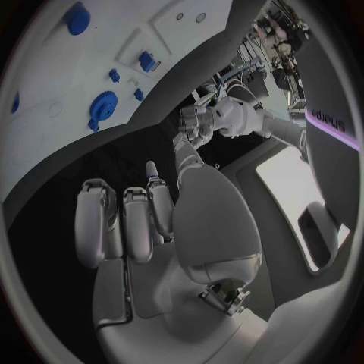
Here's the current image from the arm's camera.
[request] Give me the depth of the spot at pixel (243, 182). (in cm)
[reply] around 200 centimetres
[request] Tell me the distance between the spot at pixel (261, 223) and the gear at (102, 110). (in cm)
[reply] around 182 centimetres
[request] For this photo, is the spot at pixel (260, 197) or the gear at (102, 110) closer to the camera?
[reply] the gear at (102, 110)
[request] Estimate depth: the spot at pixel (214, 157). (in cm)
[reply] around 297 centimetres
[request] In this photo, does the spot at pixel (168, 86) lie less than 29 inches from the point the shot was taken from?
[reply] yes
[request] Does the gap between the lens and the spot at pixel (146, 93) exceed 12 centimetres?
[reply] yes
